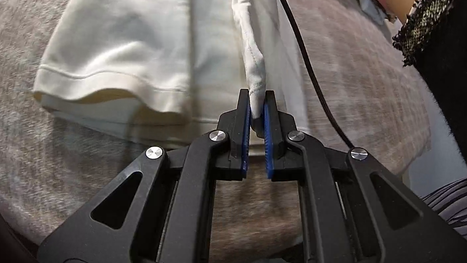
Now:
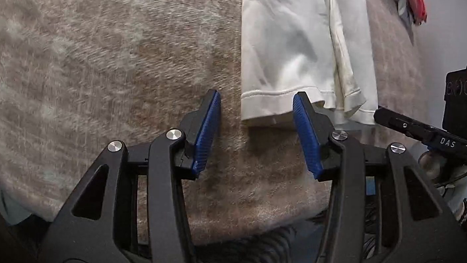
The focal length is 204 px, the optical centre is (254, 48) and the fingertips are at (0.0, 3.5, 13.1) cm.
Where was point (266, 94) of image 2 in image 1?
[52, 71]
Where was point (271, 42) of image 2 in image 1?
[84, 23]
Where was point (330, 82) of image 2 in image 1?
[180, 77]
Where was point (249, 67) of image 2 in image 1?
[48, 45]
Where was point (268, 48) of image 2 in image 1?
[76, 28]
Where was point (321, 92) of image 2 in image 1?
[154, 87]
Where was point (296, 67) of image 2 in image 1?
[115, 52]
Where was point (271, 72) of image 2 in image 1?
[75, 53]
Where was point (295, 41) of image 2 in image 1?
[127, 25]
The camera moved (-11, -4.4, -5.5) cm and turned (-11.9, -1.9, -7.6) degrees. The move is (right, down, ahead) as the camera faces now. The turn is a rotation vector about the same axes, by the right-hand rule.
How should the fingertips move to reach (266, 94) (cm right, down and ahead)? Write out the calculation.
Match in image 1: (52, 71)
Lens distortion: too large to triangulate
Depth by eye ≈ 13.1 cm
Right of the camera = (x - centre x) * depth / focal length = (266 - 254) * 13.1 / 204 = 0.8 cm
Down from the camera = (y - centre y) * depth / focal length = (94 - 48) * 13.1 / 204 = 3.0 cm
From the fingertips = (right, down, depth) - fingertips = (0.8, 3.0, 13.1) - (0.0, 3.5, 13.1) = (0.8, -0.5, 0.0) cm
Is that point where the fingertips would close? yes
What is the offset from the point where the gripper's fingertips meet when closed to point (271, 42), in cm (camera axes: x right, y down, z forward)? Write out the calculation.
Match in image 1: (84, 23)
Lens distortion: too large to triangulate
Depth by eye ≈ 14.9 cm
Right of the camera = (x - centre x) * depth / focal length = (271 - 254) * 14.9 / 204 = 1.2 cm
Down from the camera = (y - centre y) * depth / focal length = (42 - 48) * 14.9 / 204 = -0.4 cm
From the fingertips = (right, down, depth) - fingertips = (1.2, -0.4, 14.9) - (0.0, 3.5, 13.1) = (1.2, -3.9, 1.8) cm
Is that point where the fingertips would close? no
